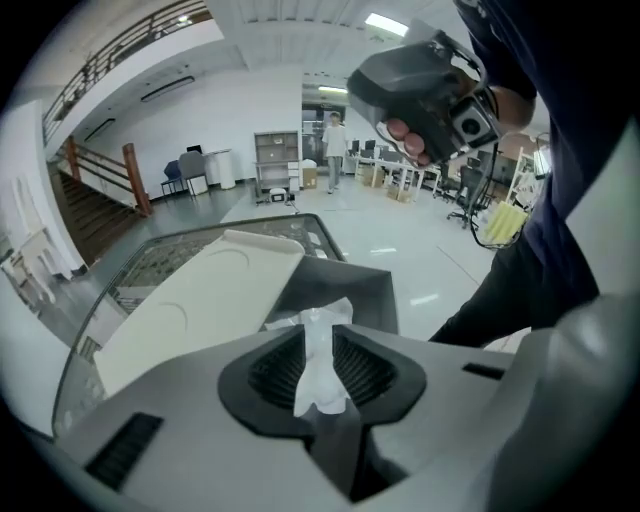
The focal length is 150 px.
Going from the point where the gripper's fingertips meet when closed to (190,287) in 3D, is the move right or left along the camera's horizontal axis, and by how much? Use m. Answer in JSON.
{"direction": "left", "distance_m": 0.151}

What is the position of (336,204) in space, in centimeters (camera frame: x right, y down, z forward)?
(31.1, -86.4, 253.0)

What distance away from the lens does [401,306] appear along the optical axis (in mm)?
1010

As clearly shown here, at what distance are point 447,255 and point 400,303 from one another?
43.27 inches

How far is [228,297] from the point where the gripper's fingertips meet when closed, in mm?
102

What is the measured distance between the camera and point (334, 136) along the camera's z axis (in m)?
2.350

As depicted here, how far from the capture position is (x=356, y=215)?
219.6 cm

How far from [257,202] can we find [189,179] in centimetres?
122.9

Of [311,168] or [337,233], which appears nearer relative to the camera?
[337,233]

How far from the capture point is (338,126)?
2262 mm

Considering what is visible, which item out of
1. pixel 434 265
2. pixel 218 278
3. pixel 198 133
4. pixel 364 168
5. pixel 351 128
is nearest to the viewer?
pixel 218 278

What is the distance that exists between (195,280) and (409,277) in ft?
4.797

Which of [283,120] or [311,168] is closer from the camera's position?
[283,120]

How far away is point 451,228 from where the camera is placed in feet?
6.807

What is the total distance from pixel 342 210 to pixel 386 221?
0.699 m

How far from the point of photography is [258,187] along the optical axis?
281.5 centimetres

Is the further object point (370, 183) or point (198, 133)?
point (370, 183)

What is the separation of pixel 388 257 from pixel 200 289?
5.102 feet

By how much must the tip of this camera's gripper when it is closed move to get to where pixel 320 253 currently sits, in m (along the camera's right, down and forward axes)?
(-0.003, -0.055, 0.236)

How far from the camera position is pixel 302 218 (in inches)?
18.42

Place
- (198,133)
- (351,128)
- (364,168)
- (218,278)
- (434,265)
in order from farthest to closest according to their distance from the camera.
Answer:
(351,128) > (364,168) > (198,133) > (434,265) > (218,278)

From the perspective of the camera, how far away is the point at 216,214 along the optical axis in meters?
1.617

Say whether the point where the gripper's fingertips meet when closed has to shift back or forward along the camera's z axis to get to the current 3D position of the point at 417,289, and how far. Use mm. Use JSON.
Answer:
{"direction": "forward", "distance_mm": 1016}

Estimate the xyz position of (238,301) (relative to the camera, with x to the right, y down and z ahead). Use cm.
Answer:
(-7.8, 4.6, 13.3)

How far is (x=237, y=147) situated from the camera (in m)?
2.404

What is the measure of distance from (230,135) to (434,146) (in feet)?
11.685

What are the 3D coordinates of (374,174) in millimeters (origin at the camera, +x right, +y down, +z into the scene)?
(1430, -2044, 3468)
